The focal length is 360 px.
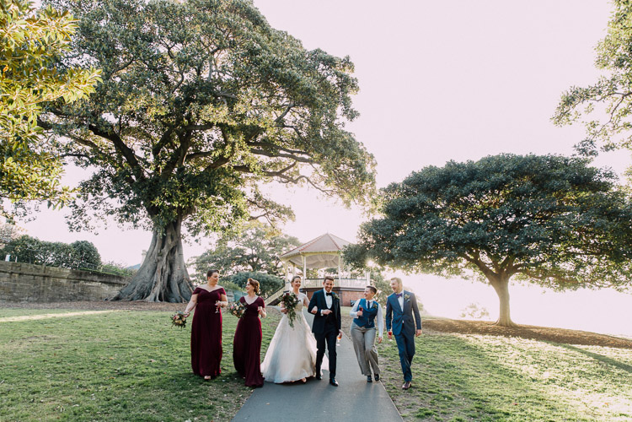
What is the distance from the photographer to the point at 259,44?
48.2 ft

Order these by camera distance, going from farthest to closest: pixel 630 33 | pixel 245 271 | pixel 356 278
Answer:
pixel 245 271, pixel 356 278, pixel 630 33

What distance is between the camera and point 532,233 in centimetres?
1356

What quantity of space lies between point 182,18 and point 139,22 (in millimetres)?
1657

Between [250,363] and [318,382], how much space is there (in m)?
1.26

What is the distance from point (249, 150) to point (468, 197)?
10811mm

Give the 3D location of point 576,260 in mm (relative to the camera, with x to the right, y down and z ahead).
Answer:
(10838, 2049, 15156)

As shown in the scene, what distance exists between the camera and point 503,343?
40.3ft

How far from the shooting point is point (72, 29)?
12.7 feet

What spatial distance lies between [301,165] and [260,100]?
24.6 feet

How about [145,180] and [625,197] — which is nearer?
[625,197]

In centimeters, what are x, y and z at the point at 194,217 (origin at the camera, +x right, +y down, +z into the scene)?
(-650, 34, 1947)

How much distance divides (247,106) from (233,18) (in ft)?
13.5

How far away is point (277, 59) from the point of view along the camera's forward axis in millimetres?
13992

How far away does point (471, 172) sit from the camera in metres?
16.6

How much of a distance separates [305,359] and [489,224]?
37.0ft

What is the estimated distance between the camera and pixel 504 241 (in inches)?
560

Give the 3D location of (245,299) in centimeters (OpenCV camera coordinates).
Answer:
(-128, 160, 664)

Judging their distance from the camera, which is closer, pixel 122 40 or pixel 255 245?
pixel 122 40

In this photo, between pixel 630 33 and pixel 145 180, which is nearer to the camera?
pixel 630 33

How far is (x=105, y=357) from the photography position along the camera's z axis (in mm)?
7043

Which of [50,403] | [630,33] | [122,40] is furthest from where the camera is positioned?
[122,40]

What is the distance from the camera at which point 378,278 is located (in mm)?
35625
